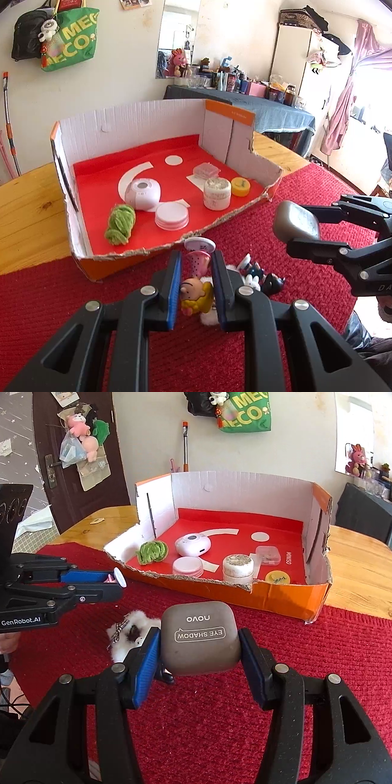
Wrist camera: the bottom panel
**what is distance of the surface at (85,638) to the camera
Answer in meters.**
0.181 m.

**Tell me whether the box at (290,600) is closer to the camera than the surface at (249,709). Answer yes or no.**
No.

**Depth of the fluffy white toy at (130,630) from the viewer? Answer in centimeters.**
17.3 cm.

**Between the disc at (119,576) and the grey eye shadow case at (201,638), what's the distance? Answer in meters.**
0.112 m.

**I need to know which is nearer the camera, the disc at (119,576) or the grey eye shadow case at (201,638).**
The grey eye shadow case.

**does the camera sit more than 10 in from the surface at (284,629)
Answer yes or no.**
No.

